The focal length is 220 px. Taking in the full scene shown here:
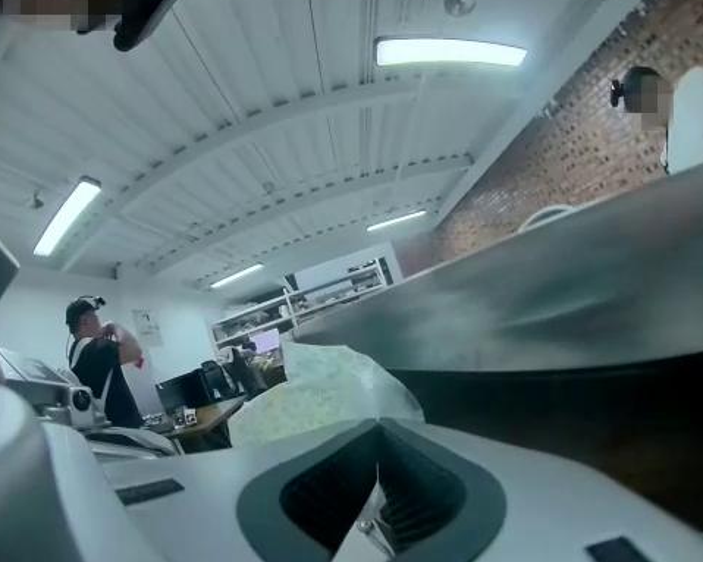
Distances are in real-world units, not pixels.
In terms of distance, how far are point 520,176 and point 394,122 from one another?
1585mm

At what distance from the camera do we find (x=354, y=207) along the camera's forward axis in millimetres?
3618

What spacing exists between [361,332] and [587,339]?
8.96 inches

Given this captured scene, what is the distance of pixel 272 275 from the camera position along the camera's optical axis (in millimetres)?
4124

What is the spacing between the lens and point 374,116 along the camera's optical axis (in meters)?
2.00

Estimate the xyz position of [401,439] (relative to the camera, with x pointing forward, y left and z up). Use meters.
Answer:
(0.080, -0.020, -0.069)

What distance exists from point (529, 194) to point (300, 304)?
4.01m

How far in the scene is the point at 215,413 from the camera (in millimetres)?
1402

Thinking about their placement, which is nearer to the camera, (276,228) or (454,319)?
(454,319)

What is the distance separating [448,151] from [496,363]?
11.654ft

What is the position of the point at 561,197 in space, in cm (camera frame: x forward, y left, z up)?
(160.1, -205.1, 92.1)

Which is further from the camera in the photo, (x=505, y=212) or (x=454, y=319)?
(x=505, y=212)

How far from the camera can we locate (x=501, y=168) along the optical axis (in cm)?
235.1

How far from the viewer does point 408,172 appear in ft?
9.83

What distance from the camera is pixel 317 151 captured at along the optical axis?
7.591ft

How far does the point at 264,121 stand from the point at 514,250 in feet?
7.05

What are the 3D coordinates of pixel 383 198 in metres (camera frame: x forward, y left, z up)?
(3.600, -0.513, 1.380)

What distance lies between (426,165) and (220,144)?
2.62 meters

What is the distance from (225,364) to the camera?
2.90 metres

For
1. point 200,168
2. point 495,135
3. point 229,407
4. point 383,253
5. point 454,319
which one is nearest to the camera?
point 454,319

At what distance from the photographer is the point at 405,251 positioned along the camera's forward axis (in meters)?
4.39

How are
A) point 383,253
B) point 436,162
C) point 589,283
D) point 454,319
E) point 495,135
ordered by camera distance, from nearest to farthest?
point 589,283, point 454,319, point 495,135, point 436,162, point 383,253

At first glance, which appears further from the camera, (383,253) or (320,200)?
(383,253)
